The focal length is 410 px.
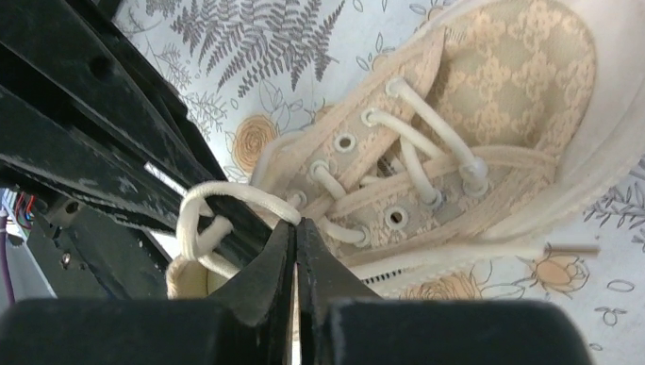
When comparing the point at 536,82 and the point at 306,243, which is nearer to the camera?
the point at 306,243

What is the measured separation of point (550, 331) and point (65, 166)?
132mm

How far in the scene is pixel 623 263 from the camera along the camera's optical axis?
173 mm

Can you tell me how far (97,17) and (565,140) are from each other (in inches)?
6.89

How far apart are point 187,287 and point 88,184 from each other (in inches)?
3.46

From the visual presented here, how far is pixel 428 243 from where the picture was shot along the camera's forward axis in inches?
6.27

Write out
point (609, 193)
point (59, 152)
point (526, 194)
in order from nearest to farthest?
point (59, 152)
point (526, 194)
point (609, 193)

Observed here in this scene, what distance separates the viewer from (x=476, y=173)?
14.6cm

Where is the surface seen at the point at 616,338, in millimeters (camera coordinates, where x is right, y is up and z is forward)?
(120, -64, 173)

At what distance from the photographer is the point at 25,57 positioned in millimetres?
109

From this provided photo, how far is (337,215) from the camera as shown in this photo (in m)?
0.164

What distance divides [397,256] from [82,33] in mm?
132

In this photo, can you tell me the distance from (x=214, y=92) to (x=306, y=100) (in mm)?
82

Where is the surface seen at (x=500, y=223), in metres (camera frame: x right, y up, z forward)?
(0.066, -0.015, 0.156)

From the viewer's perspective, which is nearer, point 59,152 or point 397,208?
point 59,152

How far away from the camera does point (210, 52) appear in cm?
29.8

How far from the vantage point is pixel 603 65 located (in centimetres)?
13.5

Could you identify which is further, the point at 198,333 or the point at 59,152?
the point at 59,152

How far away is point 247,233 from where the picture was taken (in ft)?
0.467

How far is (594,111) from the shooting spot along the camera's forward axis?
138mm

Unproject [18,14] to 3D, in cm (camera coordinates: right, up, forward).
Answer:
(-8.4, 4.6, 10.6)

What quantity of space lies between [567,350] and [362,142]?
0.138m

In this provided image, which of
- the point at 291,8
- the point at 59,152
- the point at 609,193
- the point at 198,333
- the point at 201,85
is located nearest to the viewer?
the point at 198,333
